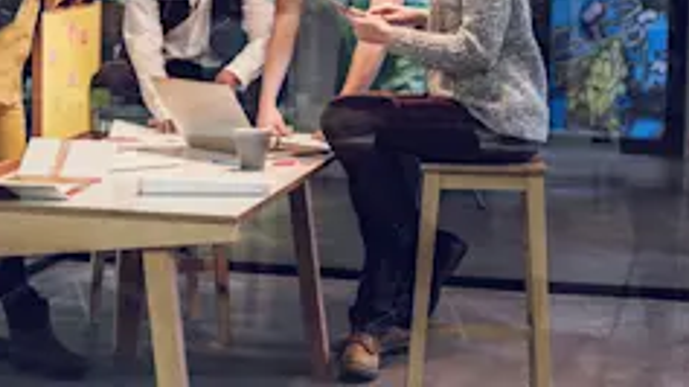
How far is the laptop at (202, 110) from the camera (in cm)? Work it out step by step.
Opposite edges: (155, 79), (234, 152)
Physical span: about 26.2 cm
Span in the image = sqrt((234 - 155)^2 + (152 - 79)^2) = 108 px
Focal length: about 1750 px
Depth = focal length * physical span / span in the image = 1750 * 26.2 / 108 = 424.5 cm
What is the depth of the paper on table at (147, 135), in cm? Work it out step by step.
Opposite edges: (109, 131), (186, 148)
Physical span: about 19.5 cm
Span in the image = sqrt((186 - 109)^2 + (148 - 131)^2) = 79 px
Depth = focal length * physical span / span in the image = 1750 * 19.5 / 79 = 432.0 cm
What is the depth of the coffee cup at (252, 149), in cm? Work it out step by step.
Opposite edges: (252, 127), (252, 171)
Physical span: about 10.4 cm
Span in the image = 171 - 127 = 44 px
Depth = focal length * physical span / span in the image = 1750 * 10.4 / 44 = 413.6 cm
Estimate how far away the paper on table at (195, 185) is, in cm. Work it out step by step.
Opposite edges: (138, 186), (269, 187)
Physical span: about 31.7 cm
Span in the image = sqrt((269 - 138)^2 + (187 - 186)^2) = 131 px
Depth = focal length * physical span / span in the image = 1750 * 31.7 / 131 = 423.5 cm
